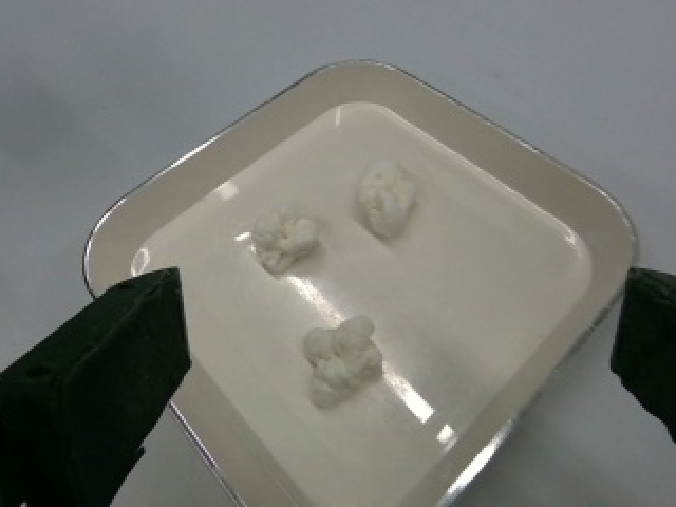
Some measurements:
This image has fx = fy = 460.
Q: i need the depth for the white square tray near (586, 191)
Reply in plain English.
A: The white square tray near (586, 191) sits about 15.7 cm away.
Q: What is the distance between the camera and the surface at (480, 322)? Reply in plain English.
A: 15.2 cm, roughly.
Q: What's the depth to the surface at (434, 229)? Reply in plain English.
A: That's 17.3 cm.
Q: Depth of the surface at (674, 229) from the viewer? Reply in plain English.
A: About 16.5 cm.
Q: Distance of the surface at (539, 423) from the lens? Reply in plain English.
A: It's 13.6 cm away.
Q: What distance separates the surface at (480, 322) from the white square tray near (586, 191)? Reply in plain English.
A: Just about 6.0 cm.
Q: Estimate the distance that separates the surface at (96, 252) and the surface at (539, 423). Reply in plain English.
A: ~16.0 cm
